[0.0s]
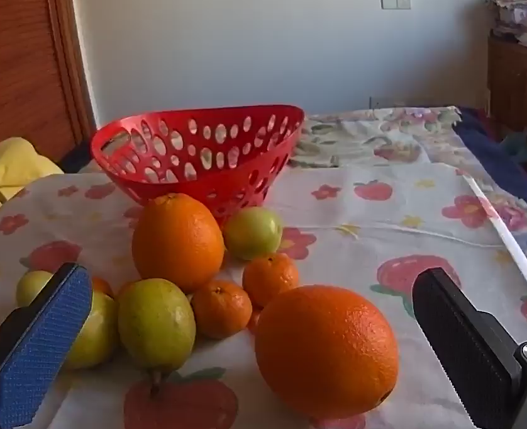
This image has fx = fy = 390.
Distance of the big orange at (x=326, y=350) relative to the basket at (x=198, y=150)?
0.39 m
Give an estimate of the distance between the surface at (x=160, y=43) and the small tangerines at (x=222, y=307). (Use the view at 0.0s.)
2.20 m
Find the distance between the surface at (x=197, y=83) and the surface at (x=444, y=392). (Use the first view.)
2.25 m
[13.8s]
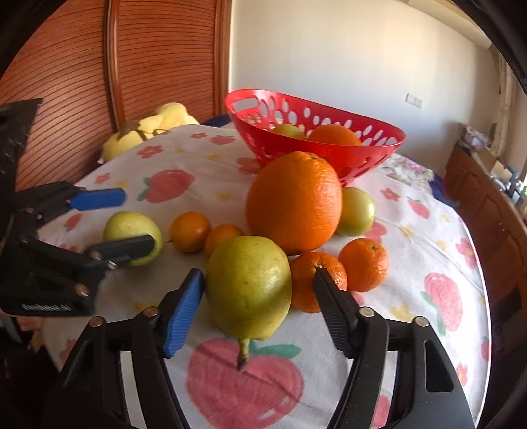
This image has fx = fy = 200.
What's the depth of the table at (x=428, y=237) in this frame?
0.21 m
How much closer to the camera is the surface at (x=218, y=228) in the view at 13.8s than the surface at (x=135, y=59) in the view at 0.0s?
2.00 m
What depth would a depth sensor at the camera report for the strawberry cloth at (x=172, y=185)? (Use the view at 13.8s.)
0.25 m
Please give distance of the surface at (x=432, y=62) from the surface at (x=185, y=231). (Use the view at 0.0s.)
2.17 m
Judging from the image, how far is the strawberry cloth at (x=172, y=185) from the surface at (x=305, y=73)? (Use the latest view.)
1.98 m
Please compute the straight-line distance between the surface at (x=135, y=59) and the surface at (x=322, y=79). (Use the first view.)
1.15 m
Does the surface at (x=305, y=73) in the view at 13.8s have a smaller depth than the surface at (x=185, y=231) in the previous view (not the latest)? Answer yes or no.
No
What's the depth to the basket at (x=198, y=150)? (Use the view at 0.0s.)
0.53 m
